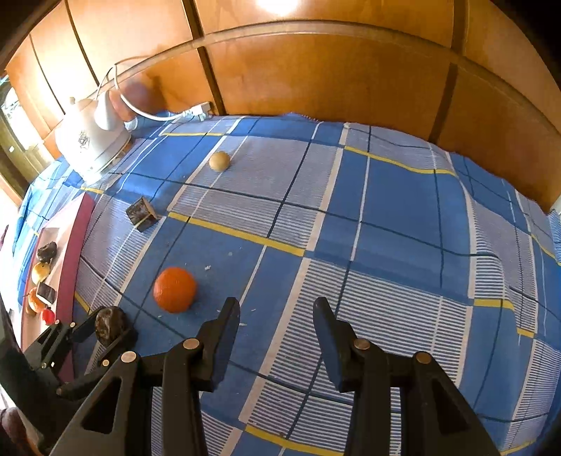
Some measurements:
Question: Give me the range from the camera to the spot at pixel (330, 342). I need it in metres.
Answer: Somewhere near 0.082 metres.

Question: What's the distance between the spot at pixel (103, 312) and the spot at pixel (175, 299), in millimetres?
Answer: Estimated: 96 millimetres.

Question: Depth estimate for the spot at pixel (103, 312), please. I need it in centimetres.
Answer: About 15.5 centimetres.

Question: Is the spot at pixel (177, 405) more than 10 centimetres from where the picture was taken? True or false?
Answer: False.

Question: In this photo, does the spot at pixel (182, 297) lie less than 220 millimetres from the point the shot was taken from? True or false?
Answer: True.

